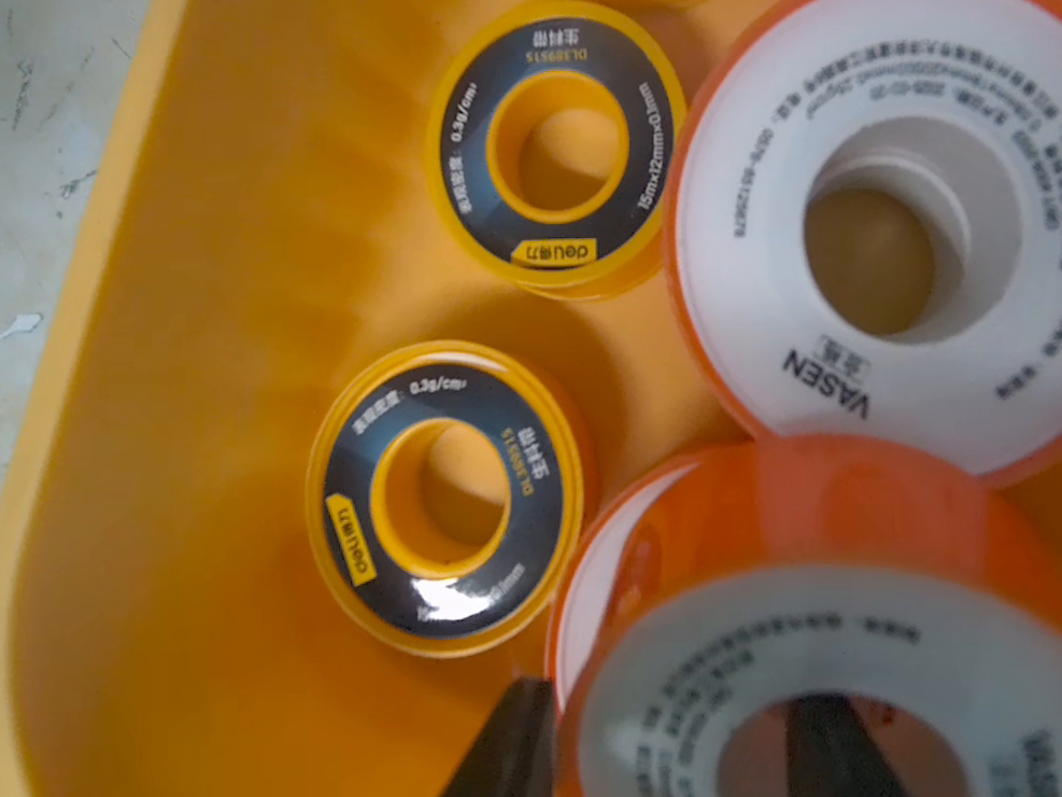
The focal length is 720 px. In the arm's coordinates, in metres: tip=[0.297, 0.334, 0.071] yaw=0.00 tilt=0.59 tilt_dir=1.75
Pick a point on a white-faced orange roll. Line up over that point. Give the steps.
White-faced orange roll: pixel (827, 562)
Where the gripper would land: (645, 721)
Offset right in the picture ≈ 0.021 m
Offset up in the picture ≈ 0.024 m
Picture right, in the arm's axes = (cos(yaw), sin(yaw)) = (cos(0.00), sin(0.00)) = (1.000, 0.000)
Picture up, in the arm's axes = (-sin(yaw), cos(yaw)) = (0.000, 1.000)
Move = offset right × picture right + offset up × picture up = 0.021 × (1.000, 0.000) + 0.024 × (0.000, 1.000) = (0.021, 0.024) m
Target = tip + move = (0.297, 0.334) + (0.021, 0.024) = (0.318, 0.358) m
Distance to move = √(0.021² + 0.024²) = 0.032 m
Already lined up (within 0.02 m)? 0.032 ≥ 0.02, so no
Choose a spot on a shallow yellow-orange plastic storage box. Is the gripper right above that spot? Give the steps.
Shallow yellow-orange plastic storage box: pixel (218, 751)
Where the gripper would land: (645, 721)
Offset right in the picture ≈ -0.070 m
Offset up in the picture ≈ -0.013 m
Picture right, in the arm's axes = (cos(yaw), sin(yaw)) = (cos(0.00), sin(0.00)) = (1.000, 0.000)
Picture up, in the arm's axes = (-sin(yaw), cos(yaw)) = (0.000, 1.000)
Move = offset right × picture right + offset up × picture up = -0.070 × (1.000, 0.000) + (-0.013) × (0.000, 1.000) = (-0.070, -0.013) m
Target = tip + move = (0.297, 0.334) + (-0.070, -0.013) = (0.227, 0.321) m
Distance to move = √((-0.070)² + (-0.013)²) = 0.071 m
Lined up (within 0.02 m)? 0.071 ≥ 0.02, so no
